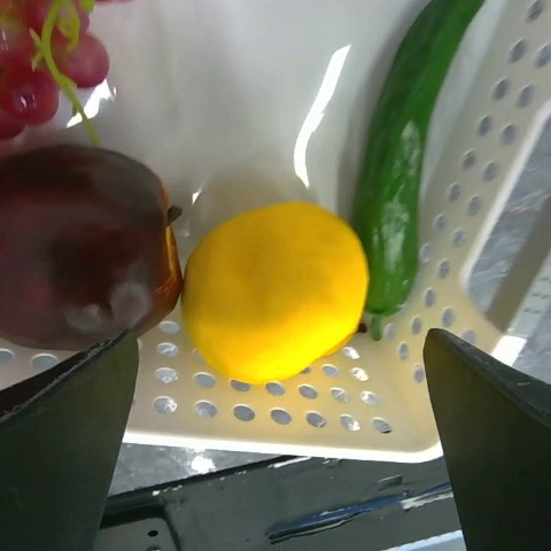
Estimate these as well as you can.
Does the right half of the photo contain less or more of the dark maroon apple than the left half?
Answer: less
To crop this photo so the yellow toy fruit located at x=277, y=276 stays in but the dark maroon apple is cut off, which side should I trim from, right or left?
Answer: left
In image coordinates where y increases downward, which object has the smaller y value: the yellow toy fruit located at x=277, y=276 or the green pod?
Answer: the green pod
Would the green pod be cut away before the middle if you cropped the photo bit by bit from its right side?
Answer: yes
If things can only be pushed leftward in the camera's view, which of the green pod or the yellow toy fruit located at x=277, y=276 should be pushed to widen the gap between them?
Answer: the yellow toy fruit
